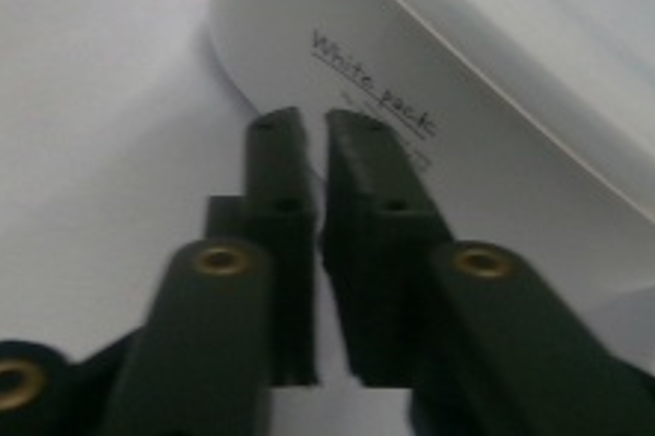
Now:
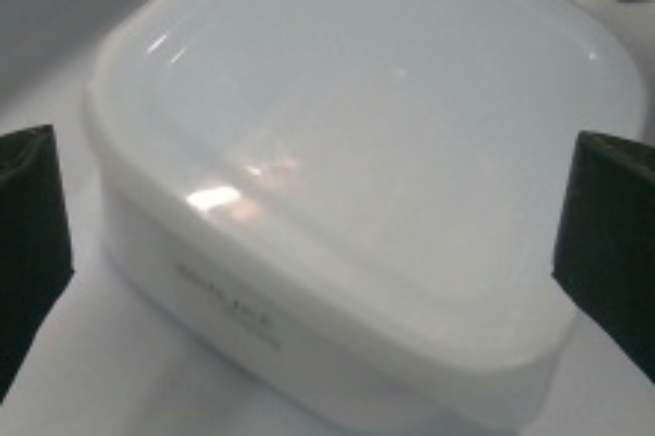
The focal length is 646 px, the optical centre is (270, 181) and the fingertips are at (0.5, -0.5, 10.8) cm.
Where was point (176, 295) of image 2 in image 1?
[294, 84]
